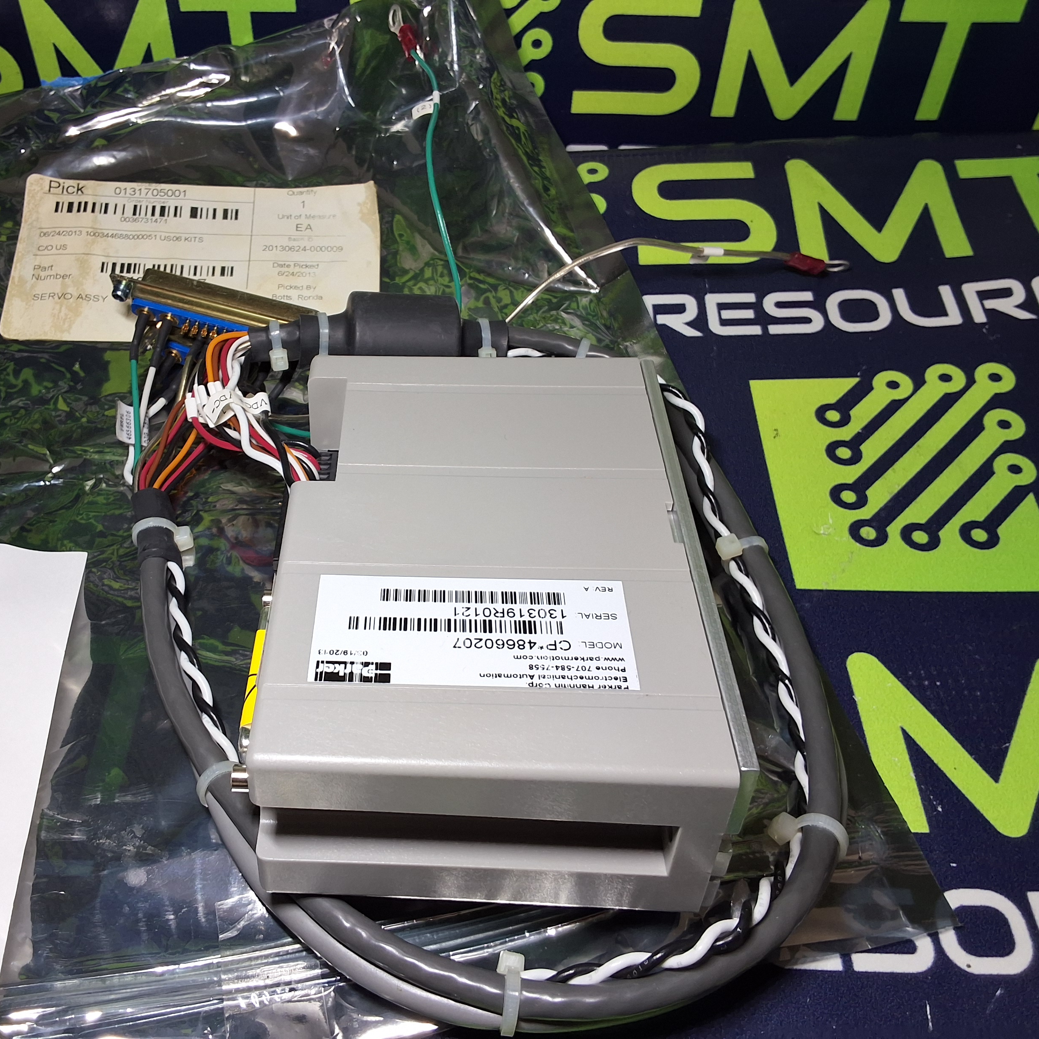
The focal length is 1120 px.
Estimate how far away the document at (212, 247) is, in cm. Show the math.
Endpoints: (15, 256), (380, 263)
True size ≈ 12.6 cm
Size in the image = sqrt((380 - 15)^2 + (263 - 256)^2) = 365 px
Distance from the camera = focal length * true size / size in the image = 1120 * 12.6 / 365 = 38.7 cm
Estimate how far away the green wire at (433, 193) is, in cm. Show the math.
Endpoints: (425, 60), (456, 303)
True size ≈ 8.4 cm
Size in the image = sqrt((456 - 425)^2 + (303 - 60)^2) = 245 px
Distance from the camera = focal length * true size / size in the image = 1120 * 8.4 / 245 = 38.4 cm
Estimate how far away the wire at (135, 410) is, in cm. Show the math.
Endpoints: (135, 357), (138, 462)
True size ≈ 2.8 cm
Size in the image = sqrt((138 - 135)^2 + (462 - 357)^2) = 105 px
Distance from the camera = focal length * true size / size in the image = 1120 * 2.8 / 105 = 29.9 cm
